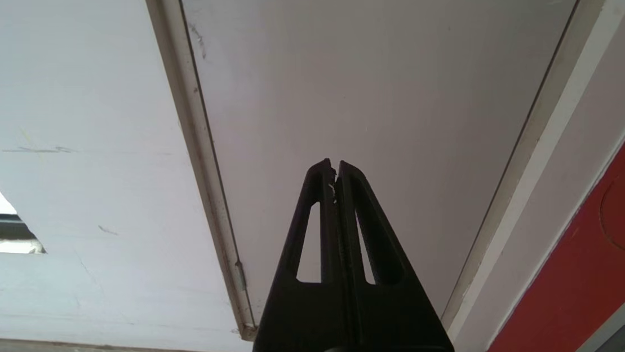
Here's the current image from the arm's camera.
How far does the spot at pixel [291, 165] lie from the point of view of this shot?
64.9 cm
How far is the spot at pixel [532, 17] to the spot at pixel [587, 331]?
49.1 cm
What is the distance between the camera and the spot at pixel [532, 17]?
48.1 cm
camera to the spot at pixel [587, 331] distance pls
58.9 cm
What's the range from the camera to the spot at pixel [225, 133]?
61.5 cm
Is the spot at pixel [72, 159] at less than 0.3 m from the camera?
no
